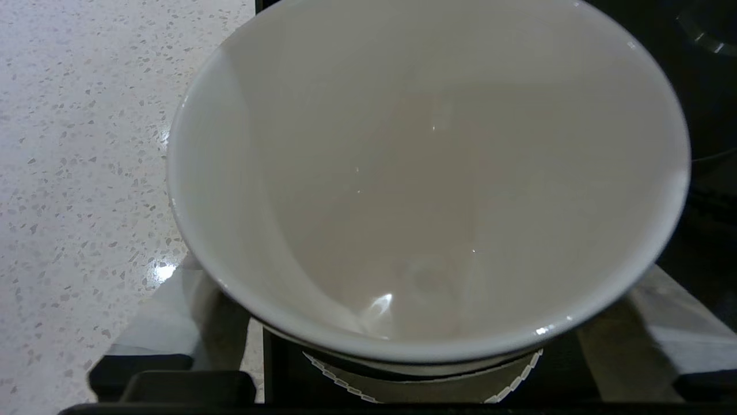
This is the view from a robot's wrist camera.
Input: The spot at x=551, y=377 is how far from the spot at x=729, y=204?
[A] 0.177 meters
[B] 0.031 meters
[C] 0.056 meters
[D] 0.099 meters
Output: D
Input: the spot at x=534, y=390 vs the spot at x=19, y=113, which is further away
[A] the spot at x=19, y=113
[B] the spot at x=534, y=390
Output: A
Input: For the spot at x=119, y=207 and the spot at x=551, y=377, how much farther from the camera is the first?
[A] 0.058 meters
[B] 0.035 meters
[C] 0.021 meters
[D] 0.013 meters
Output: A
